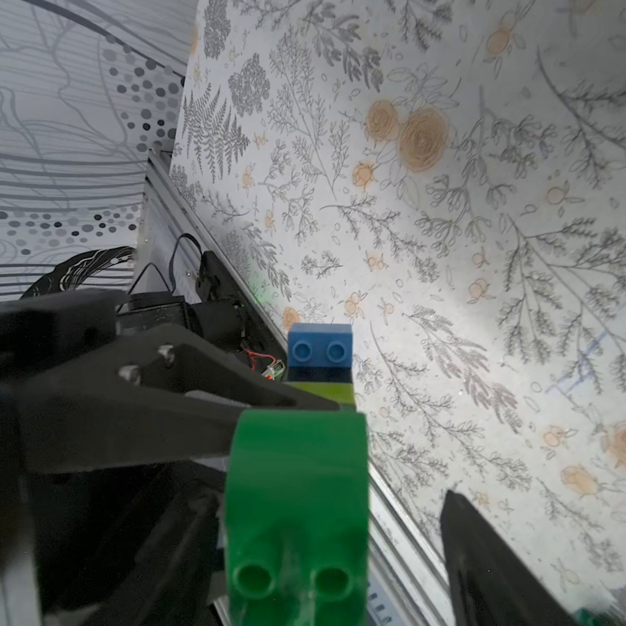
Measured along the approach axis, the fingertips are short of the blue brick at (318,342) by 6.9 centimeters.
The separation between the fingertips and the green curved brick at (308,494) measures 3.1 centimeters.
